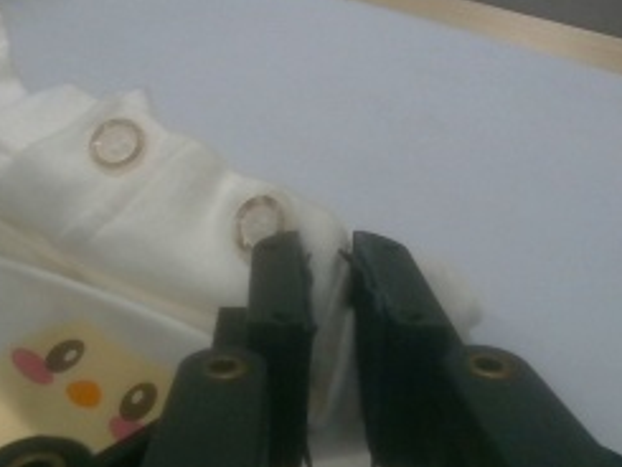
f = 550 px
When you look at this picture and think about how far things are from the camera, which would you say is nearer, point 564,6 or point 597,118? point 597,118
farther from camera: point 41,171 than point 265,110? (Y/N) N
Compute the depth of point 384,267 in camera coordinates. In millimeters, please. 94 mm
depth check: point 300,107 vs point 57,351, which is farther point 300,107
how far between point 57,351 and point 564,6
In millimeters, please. 2291 mm
